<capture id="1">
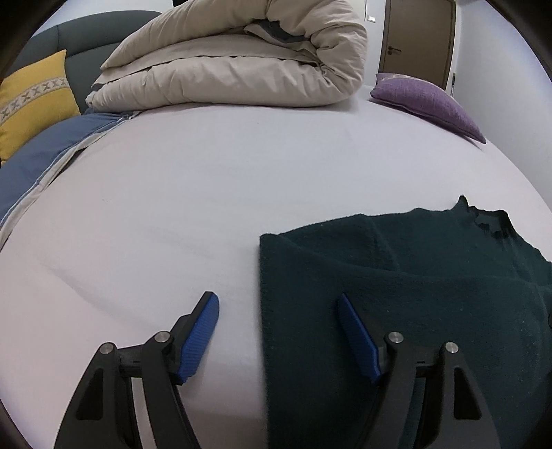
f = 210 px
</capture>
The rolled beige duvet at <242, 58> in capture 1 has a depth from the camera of 331 mm.
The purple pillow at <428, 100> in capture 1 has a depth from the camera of 417 mm.
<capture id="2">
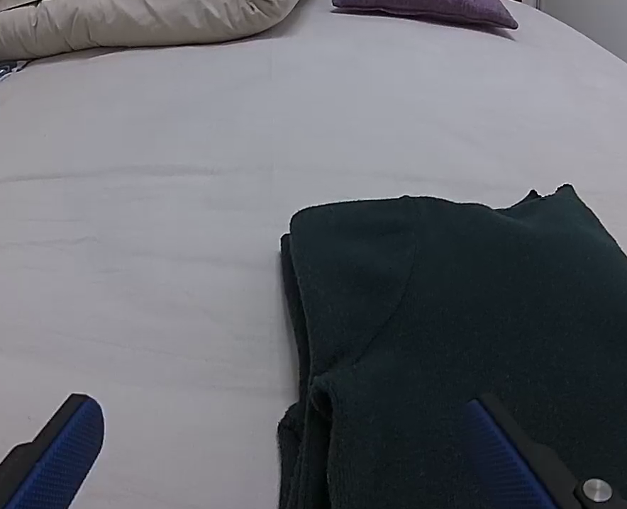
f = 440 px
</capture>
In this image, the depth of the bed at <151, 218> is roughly 334 mm.
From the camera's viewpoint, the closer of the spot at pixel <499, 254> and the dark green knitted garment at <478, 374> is the dark green knitted garment at <478, 374>.
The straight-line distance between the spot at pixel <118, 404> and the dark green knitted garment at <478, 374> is 190 mm.
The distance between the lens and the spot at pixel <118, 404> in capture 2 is 213 mm.
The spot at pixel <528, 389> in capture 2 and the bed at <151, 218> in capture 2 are 291 mm apart.
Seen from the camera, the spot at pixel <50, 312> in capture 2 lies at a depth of 259 mm.
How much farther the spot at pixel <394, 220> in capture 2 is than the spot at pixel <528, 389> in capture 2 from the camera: 94 mm.
